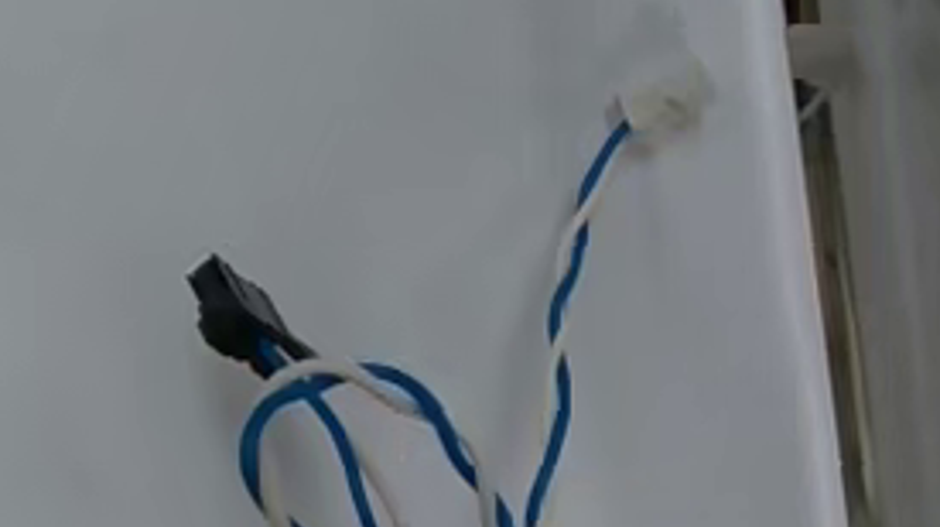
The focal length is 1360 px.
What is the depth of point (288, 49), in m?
0.134
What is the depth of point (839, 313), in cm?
14.1
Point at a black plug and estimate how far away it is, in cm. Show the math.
Location: (237, 319)
Edge pixels: (199, 264), (273, 371)
Size in pixels = √((273 - 199)² + (371 - 264)²) = 130 px
Real size ≈ 1.3 cm
Depth = focal length × real size / size in pixels = 1360 × 1.3 / 130 = 13.6 cm
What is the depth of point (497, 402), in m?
0.141
